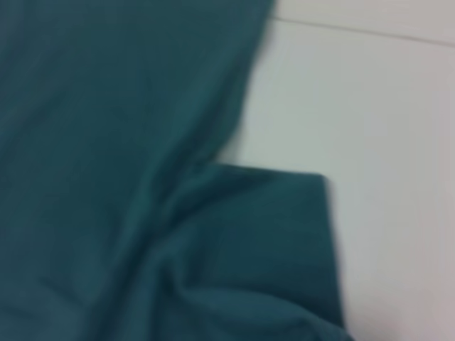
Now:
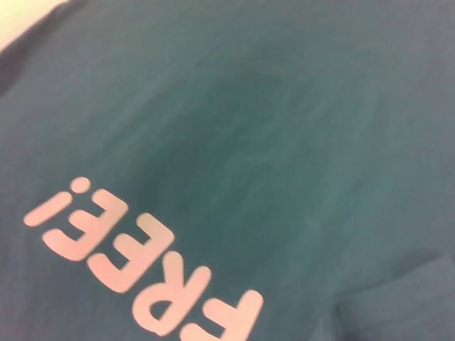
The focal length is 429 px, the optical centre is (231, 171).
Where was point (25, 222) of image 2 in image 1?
out of view
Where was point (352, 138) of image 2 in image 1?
[11, 16]
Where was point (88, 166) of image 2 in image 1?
out of view
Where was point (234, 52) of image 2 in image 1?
out of view
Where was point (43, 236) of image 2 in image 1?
out of view
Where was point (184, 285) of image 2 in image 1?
out of view
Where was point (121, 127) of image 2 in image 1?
out of view
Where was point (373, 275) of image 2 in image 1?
[21, 122]
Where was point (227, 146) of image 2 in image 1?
out of view
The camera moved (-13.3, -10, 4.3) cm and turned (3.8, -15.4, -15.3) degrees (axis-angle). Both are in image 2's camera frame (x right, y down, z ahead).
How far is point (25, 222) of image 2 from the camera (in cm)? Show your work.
Same point in image 1: out of view, so can't triangulate
Estimated depth: about 30.8 cm
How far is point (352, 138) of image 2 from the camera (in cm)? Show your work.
Same point in image 1: (11, 16)
Lens distortion: small
Without the rotation = (11, 16) rotated by (-3.8, 15.4, 15.3) degrees = (182, 26)
Shift in x = 182 - 352 = -170 px
Pixels from centre = 182 - 231 = -49 px
Depth = (focal length * move right - pixels from centre * move ahead) / shift = (429 * (-13.3) - (-49) * 4.3) / (-170) = (-5705.7 - (-210.7)) / (-170) = -5495 / (-170) = 32.3 cm
